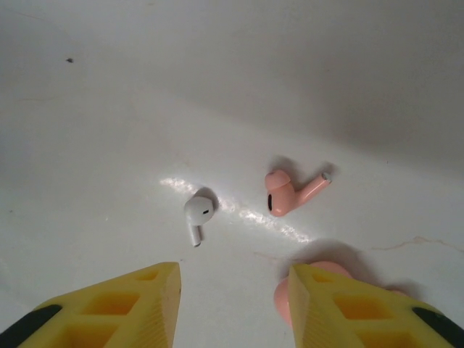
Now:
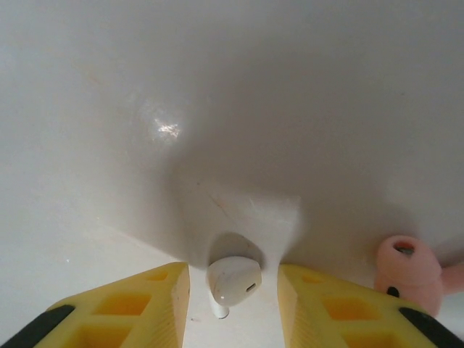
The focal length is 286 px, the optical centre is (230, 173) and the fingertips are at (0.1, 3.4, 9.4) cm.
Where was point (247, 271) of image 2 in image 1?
[204, 203]
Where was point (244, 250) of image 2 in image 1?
[205, 195]
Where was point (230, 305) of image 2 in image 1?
[198, 224]
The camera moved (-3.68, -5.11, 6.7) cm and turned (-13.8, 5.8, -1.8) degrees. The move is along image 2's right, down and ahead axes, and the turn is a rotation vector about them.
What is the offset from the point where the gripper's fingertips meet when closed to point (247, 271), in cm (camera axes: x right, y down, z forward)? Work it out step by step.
Same point in image 1: (204, 203)
Lens distortion: small
Corrected for the turn = (204, 203) rotated by (13.8, -5.8, 1.8) degrees = (174, 132)
Shift in y = 132 − 271 = -139 px
Pixels from centre = 132 − 173 = -41 px
Depth = (focal length × move down − pixels from centre × move ahead) ÷ shift = (286 × (-5.11) − (-41) × 6.7) ÷ (-139) = (-1461.46 − (-274.7)) ÷ (-139) = -1186.76 ÷ (-139) = 8.5 cm
Right of the camera = (x − centre x) × depth ÷ focal length = (247 − 230) × 8.5 ÷ 286 = 0.5 cm
Down from the camera = (y − centre y) × depth ÷ focal length = (271 − 173) × 8.5 ÷ 286 = 2.9 cm
Offset = (right, down, depth) − fingertips = (0.5, 2.9, 8.5) − (0.1, 3.4, 9.4) = (0.4, -0.5, -0.9) cm
Would the fingertips close on that exact spot? yes
